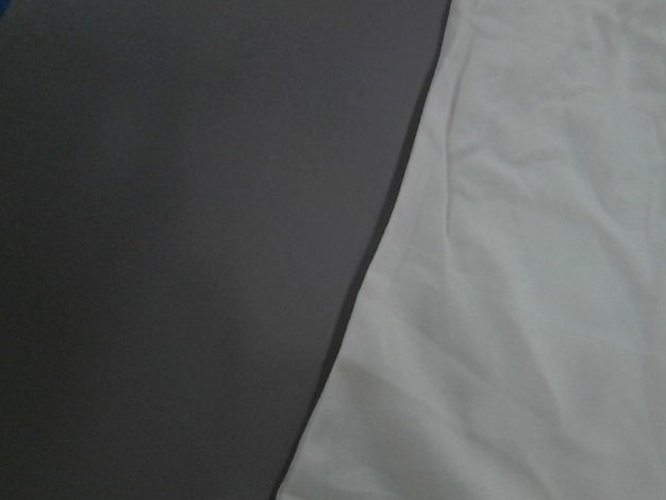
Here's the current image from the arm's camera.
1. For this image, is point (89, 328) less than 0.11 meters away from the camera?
No
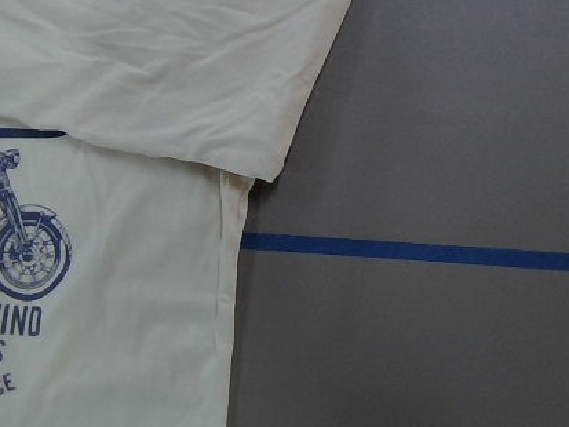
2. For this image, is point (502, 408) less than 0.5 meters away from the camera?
Yes
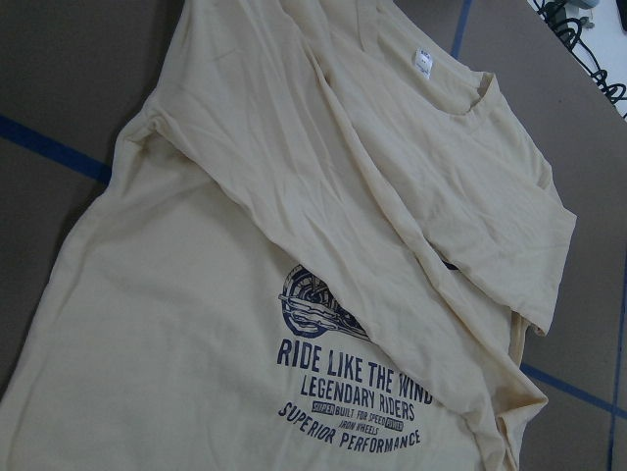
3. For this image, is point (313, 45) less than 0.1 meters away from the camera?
No
